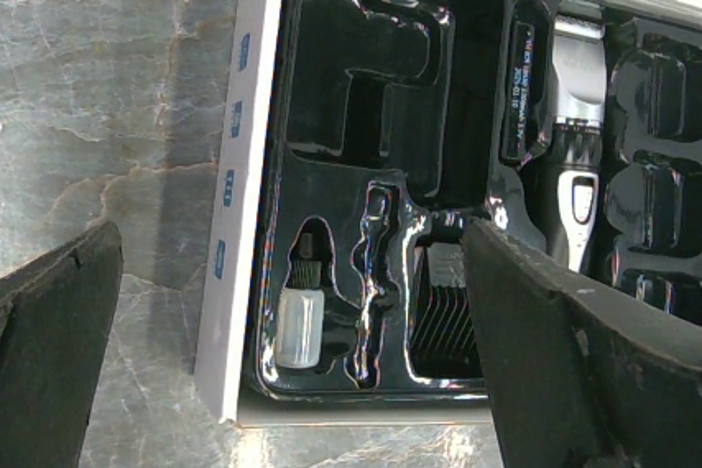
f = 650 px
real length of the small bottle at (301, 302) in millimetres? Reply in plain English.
Roughly 54 millimetres.
